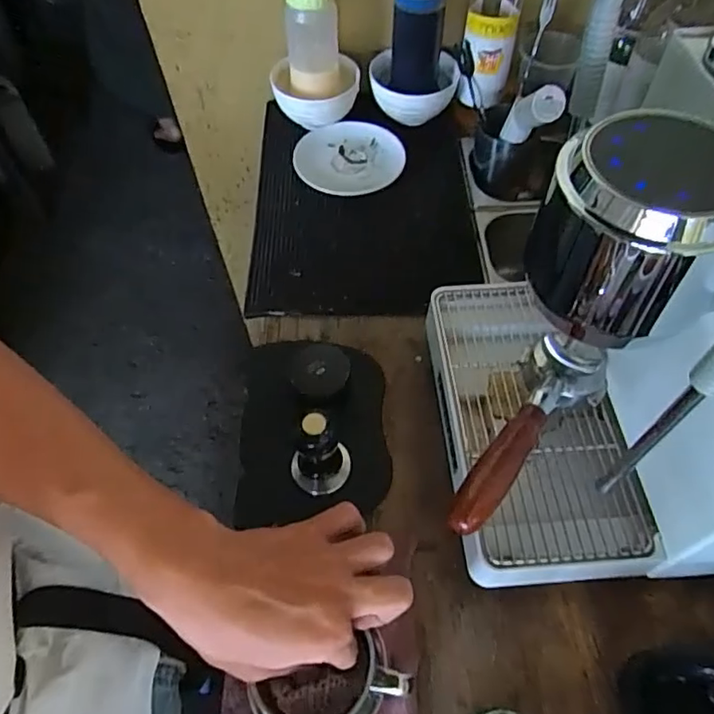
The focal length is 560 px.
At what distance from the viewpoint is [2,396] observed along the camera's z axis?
289 millimetres

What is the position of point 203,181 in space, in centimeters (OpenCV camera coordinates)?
(-27.7, -31.7, 101.4)

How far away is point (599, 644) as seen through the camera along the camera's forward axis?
460mm

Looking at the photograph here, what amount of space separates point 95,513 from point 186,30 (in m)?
0.778

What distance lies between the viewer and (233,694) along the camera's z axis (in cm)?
44.1

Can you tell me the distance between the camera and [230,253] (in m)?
1.195

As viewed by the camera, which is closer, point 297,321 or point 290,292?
point 297,321

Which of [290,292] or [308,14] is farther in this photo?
[290,292]

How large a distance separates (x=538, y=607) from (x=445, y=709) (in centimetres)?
11.3

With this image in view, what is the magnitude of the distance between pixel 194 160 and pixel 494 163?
1.706ft

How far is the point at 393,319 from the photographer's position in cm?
65.2

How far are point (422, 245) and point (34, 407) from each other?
0.588 meters

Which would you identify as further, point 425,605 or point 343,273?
point 343,273

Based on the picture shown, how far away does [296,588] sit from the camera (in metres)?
0.300

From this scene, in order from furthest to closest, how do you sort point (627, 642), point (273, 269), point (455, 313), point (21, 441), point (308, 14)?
1. point (273, 269)
2. point (308, 14)
3. point (455, 313)
4. point (627, 642)
5. point (21, 441)

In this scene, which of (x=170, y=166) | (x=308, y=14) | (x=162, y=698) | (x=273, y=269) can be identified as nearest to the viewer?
(x=162, y=698)

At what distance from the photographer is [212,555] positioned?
29.2 cm

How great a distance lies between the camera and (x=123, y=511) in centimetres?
28.4

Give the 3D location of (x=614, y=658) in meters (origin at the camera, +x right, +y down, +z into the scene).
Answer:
(0.208, 0.244, 0.453)

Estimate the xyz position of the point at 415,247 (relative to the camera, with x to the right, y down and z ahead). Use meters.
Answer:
(0.082, -0.154, 0.791)

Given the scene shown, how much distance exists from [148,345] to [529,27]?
1.218 metres

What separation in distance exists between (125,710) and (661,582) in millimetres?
421

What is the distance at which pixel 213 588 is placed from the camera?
28.3cm
